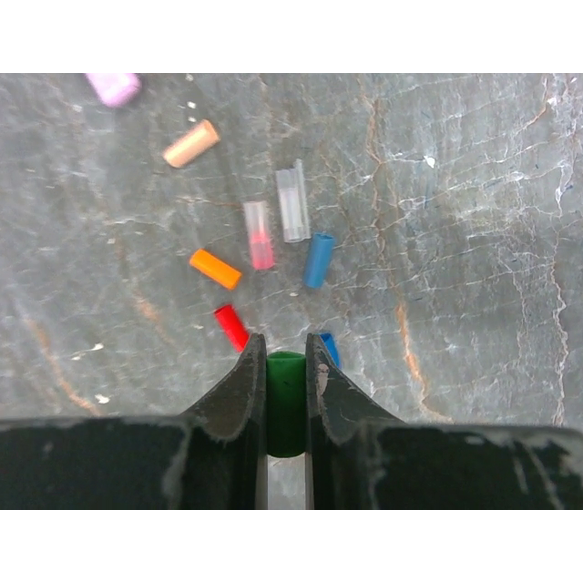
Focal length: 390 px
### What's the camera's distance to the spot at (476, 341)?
approx. 9.1 inches

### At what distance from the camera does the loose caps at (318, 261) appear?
approx. 8.8 inches

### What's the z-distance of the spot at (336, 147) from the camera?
approx. 8.2 inches

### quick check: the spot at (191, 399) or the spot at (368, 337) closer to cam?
the spot at (368, 337)

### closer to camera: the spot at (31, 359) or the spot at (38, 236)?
the spot at (38, 236)

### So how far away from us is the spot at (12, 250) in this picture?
approx. 10.9 inches

